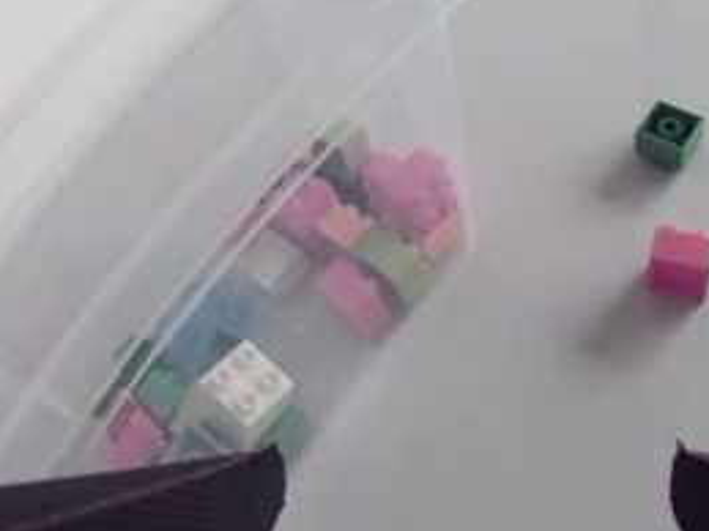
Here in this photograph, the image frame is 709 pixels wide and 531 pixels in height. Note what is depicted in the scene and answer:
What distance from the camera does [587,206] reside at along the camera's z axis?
332 millimetres

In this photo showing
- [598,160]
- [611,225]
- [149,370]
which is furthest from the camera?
[598,160]

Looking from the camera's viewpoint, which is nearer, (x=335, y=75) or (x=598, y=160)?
(x=335, y=75)

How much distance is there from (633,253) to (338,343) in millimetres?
162

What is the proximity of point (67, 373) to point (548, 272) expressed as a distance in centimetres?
24.5

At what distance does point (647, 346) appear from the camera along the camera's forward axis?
27.6cm

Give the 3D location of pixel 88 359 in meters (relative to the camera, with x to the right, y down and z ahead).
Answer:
(-0.078, 0.026, 0.167)

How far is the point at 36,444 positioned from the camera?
0.524 feet

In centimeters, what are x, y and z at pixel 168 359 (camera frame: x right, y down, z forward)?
(-6.3, 3.0, 20.1)

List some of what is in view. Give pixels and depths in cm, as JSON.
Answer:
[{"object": "container", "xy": [94, 160], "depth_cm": 31.7}, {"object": "green brick", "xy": [669, 132], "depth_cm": 32.4}, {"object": "red brick", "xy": [682, 261], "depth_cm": 26.0}]

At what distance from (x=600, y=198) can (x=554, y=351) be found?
0.10 meters

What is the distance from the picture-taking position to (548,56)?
1.344 ft

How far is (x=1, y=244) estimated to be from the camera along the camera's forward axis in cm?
29.4

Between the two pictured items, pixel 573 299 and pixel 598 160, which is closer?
pixel 573 299

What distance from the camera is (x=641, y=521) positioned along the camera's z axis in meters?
0.23

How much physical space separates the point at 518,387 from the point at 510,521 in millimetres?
67

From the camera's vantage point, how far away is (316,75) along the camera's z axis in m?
0.19

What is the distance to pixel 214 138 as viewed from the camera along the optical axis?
1.205 feet
